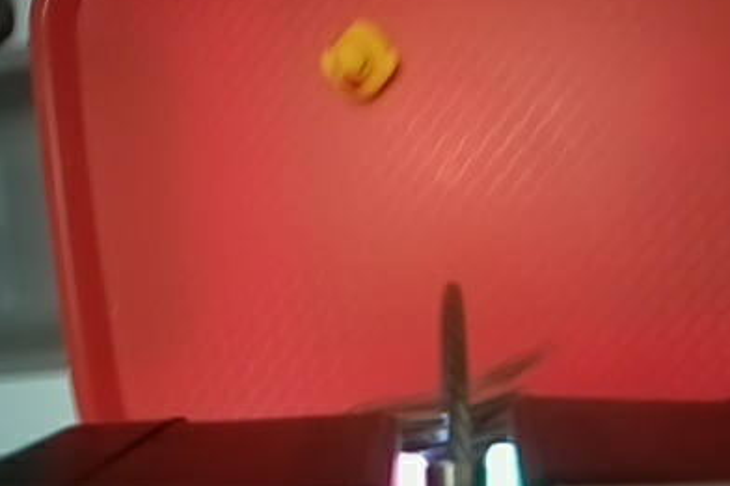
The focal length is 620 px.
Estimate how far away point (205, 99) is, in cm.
30.6
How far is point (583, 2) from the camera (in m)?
0.286
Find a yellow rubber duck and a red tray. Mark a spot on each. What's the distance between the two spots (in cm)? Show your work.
Yellow rubber duck: pixel (360, 62), depth ≈ 27.9 cm
Red tray: pixel (630, 136), depth ≈ 28.6 cm
Offset across the image ≈ 13.0 cm
Depth offset = 28.6 - 27.9 = 0.7 cm
Distance = √(offset across the image² + depth offset²) = √(13.0² + 0.7²) = 13.0 cm
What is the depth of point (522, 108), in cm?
29.1
